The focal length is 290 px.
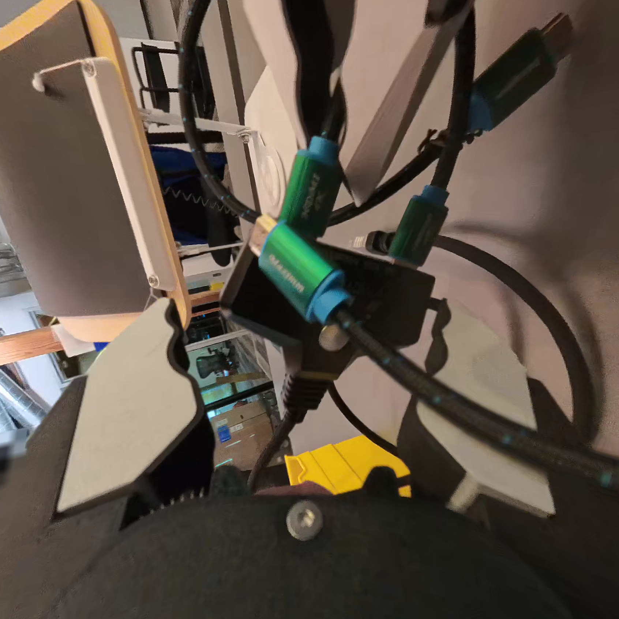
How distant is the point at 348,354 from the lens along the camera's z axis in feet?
0.44

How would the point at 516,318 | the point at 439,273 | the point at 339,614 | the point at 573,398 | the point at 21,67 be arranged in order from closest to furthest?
the point at 339,614 → the point at 573,398 → the point at 516,318 → the point at 439,273 → the point at 21,67

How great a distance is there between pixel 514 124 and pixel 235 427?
401.9cm

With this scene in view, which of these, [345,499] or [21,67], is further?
[21,67]

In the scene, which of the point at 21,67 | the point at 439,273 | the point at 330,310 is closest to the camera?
the point at 330,310

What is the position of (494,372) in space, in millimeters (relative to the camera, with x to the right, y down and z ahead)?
(52, 18, 82)

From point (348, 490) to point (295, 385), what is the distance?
17.7 centimetres

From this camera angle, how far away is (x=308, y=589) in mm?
41

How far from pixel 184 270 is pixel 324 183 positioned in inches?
162.46

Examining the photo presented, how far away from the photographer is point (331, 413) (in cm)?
43.9

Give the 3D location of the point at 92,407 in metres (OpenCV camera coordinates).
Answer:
(-0.054, 0.024, 0.072)

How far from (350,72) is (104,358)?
10.7 cm

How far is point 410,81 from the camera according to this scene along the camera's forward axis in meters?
0.08

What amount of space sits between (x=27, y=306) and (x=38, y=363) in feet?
2.21

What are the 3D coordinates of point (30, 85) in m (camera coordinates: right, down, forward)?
(-0.288, -0.231, 0.308)

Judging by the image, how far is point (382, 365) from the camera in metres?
0.07

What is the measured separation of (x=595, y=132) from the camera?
0.12 meters

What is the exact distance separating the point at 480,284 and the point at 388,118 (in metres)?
0.12

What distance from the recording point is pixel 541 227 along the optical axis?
0.453 ft

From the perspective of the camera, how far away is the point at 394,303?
11.2 centimetres

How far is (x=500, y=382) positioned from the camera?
79mm

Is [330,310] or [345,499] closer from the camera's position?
[345,499]

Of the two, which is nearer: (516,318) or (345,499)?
(345,499)
